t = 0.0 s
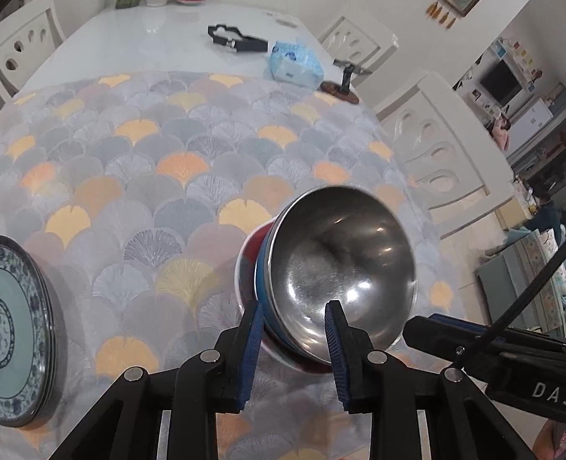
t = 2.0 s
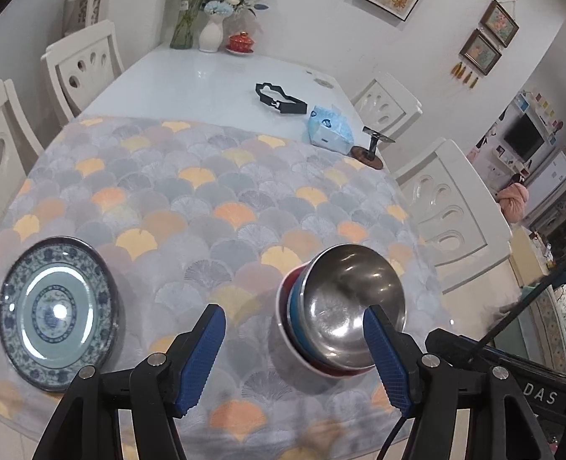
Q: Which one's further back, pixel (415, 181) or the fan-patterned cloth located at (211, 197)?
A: pixel (415, 181)
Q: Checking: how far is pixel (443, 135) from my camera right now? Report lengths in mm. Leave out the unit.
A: 1271
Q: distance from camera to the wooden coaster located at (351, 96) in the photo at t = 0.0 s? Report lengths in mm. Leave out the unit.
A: 496
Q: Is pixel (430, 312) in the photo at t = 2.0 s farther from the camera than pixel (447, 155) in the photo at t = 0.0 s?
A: no
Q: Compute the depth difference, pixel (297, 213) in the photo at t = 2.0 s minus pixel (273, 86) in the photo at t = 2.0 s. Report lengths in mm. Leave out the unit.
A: -266
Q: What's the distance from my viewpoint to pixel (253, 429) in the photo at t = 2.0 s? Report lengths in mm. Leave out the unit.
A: 206
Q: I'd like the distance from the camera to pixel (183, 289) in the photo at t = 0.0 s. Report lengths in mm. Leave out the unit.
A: 211
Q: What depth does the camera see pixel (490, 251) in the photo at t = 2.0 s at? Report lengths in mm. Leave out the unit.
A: 393
